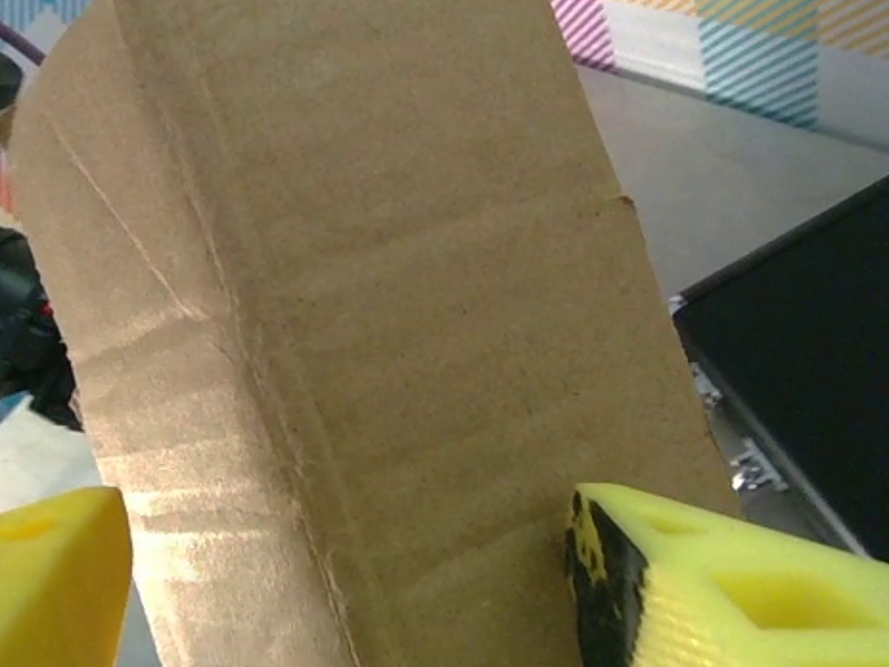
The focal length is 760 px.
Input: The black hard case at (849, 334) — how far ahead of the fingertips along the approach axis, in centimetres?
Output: Along the gripper's pointing direction, the black hard case at (849, 334) lies ahead of the fingertips by 26.9 centimetres.
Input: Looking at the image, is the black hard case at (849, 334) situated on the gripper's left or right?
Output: Measured against the claw, the black hard case at (849, 334) lies right.
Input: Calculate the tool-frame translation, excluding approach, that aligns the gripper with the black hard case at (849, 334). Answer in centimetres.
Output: Aligning the claw with the black hard case at (849, 334) in the end effector's frame takes 27.2 centimetres right and 14.7 centimetres down.
